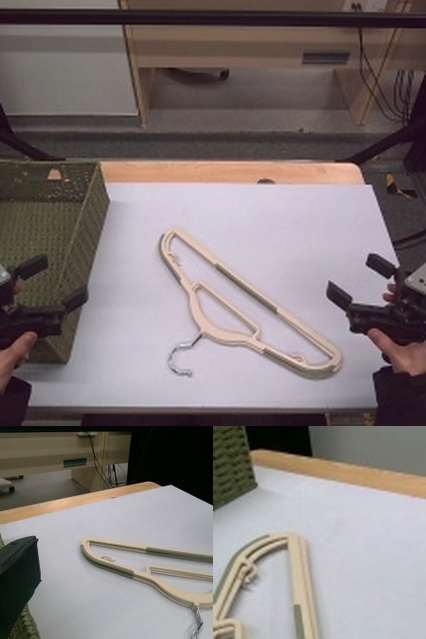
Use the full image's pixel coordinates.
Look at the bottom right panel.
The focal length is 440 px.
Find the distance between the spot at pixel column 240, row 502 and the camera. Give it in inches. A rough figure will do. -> 24 in
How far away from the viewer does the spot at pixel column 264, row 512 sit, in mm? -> 572 mm
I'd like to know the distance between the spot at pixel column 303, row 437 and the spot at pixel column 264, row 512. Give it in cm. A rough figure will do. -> 128 cm
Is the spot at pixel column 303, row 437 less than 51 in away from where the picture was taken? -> no
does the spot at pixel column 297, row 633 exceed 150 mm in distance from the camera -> yes
